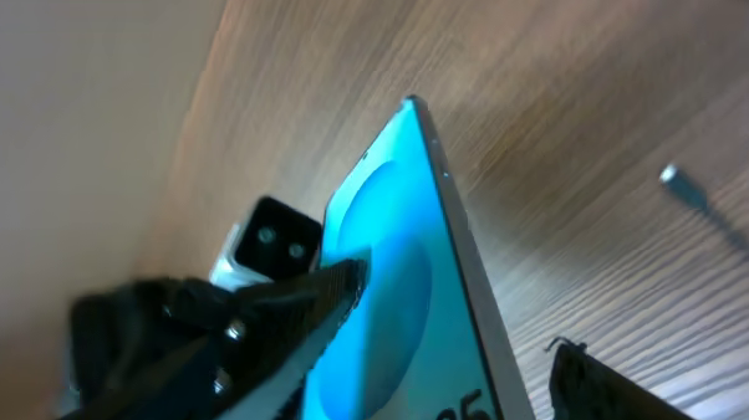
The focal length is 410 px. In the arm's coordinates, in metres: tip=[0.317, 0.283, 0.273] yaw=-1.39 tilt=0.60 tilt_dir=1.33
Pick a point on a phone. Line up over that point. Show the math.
Phone: at (401, 277)
Spot straight below the gripper: (388, 357)
Offset right in the image ≈ -0.007 m (as if seen from straight overhead; perspective puts the point's pixel right of the landing spot)
Offset up in the image ≈ 0.014 m
Image right, in the arm's axes = (cos(yaw), sin(yaw)) = (cos(-1.39), sin(-1.39)) = (0.180, -0.984)
Image up, in the arm's axes = (-sin(yaw), cos(yaw)) = (0.984, 0.180)
Move = offset right × image right + offset up × image up = -0.007 × (0.180, -0.984) + 0.014 × (0.984, 0.180) = (0.013, 0.009) m
New position = tip + move = (0.317, 0.283) + (0.013, 0.009) = (0.330, 0.292) m
Length of the move = √(0.013² + 0.009²) = 0.016 m
Already lined up (within 0.02 m)? 0.016 < 0.02, so yes
